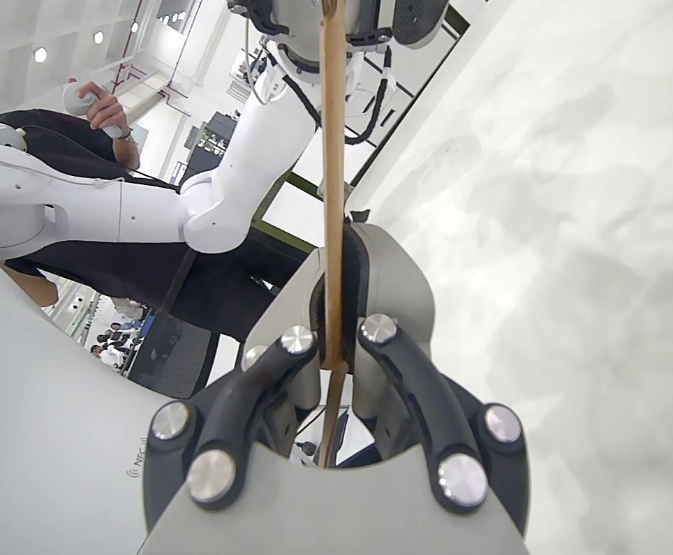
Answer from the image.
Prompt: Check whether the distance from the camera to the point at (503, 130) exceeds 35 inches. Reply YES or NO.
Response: NO.

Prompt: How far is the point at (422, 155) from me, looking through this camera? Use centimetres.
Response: 54.0 centimetres.

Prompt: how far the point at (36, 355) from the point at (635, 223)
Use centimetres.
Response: 51.8 centimetres.

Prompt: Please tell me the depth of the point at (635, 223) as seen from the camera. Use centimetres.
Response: 22.9 centimetres.

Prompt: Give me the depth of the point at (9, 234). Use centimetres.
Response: 40.5 centimetres.

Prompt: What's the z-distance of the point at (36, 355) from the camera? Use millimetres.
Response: 309 millimetres.

